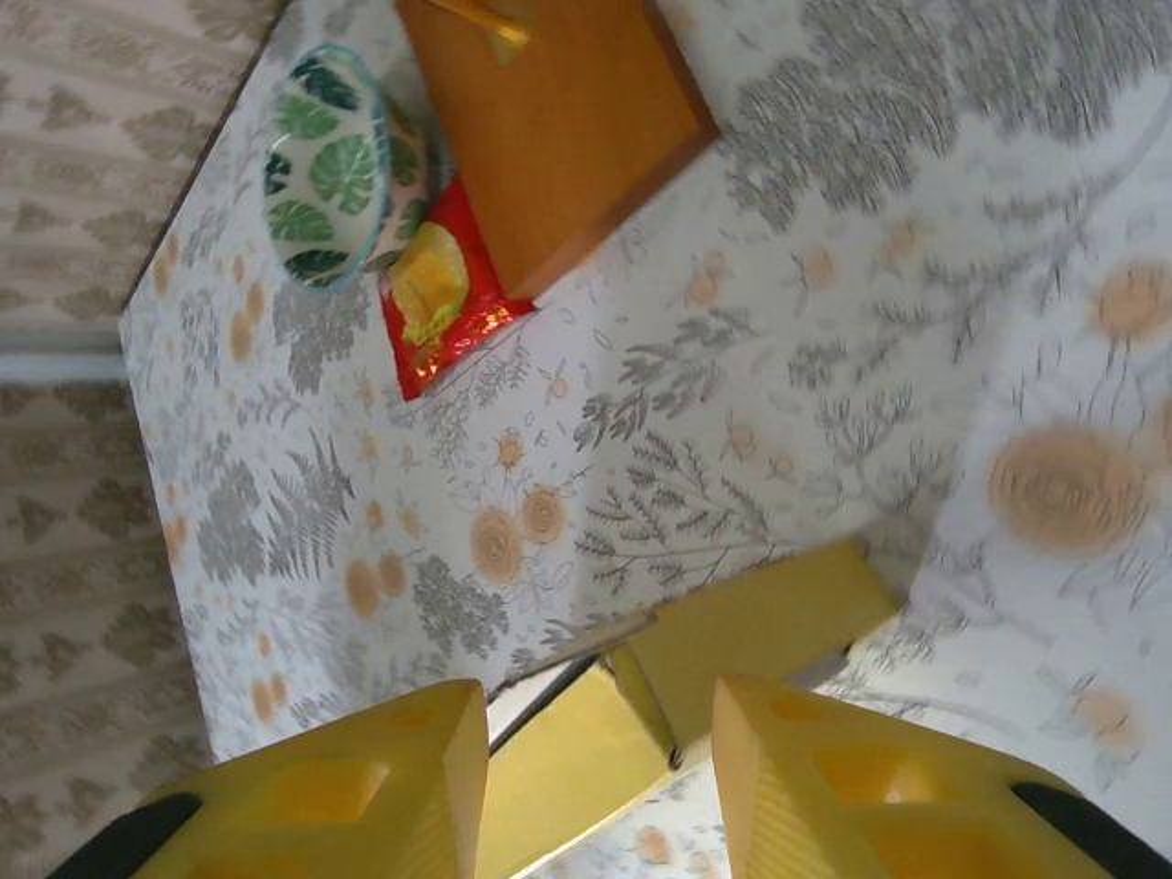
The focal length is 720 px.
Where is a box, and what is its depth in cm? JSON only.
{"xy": [619, 722], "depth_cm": 15.5}
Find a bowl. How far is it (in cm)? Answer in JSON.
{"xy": [348, 156], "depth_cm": 41.1}
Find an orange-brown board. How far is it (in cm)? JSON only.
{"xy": [572, 132], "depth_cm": 29.9}
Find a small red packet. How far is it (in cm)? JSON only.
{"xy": [445, 303], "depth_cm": 36.8}
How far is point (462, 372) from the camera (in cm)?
38.9
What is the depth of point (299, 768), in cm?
7.0
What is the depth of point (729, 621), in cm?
18.1
